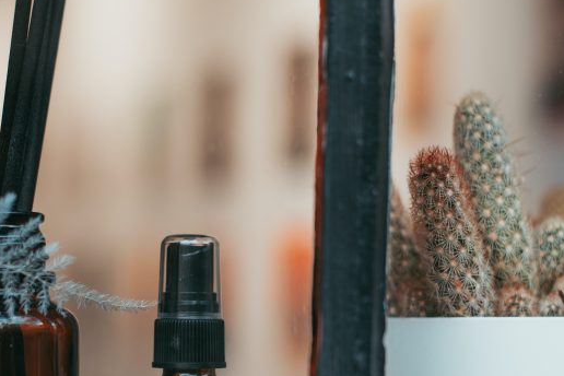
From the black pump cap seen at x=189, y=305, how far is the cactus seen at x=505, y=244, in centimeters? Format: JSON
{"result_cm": 12.4}
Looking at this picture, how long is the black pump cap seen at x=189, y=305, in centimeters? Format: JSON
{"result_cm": 4.9}
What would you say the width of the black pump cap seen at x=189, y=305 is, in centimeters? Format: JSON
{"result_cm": 2.2}
